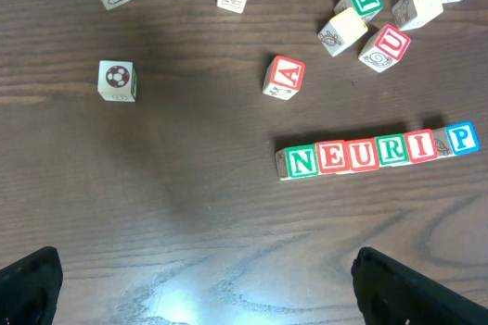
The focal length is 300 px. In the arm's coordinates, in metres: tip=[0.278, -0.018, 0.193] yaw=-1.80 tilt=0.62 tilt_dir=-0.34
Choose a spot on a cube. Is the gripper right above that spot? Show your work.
Cube: pixel (343, 30)
Going straight down, the gripper lands at: (186, 224)
Offset right in the picture ~ 0.152 m
Offset up in the picture ~ 0.193 m
Picture right, in the arm's axes = (cos(yaw), sin(yaw)) = (cos(-1.80), sin(-1.80)) = (-0.227, -0.974)
Picture up, in the arm's axes = (-sin(yaw), cos(yaw)) = (0.974, -0.227)
Move = offset right * picture right + offset up * picture up = 0.152 * (-0.227, -0.974) + 0.193 * (0.974, -0.227) = (0.153, -0.192) m
Goal = tip + move = (0.278, -0.018) + (0.153, -0.192) = (0.431, -0.210) m
Distance to move = sqrt(0.153**2 + (-0.192)**2) = 0.246 m
Lined up (within 0.02 m)? 0.246 >= 0.02, so no
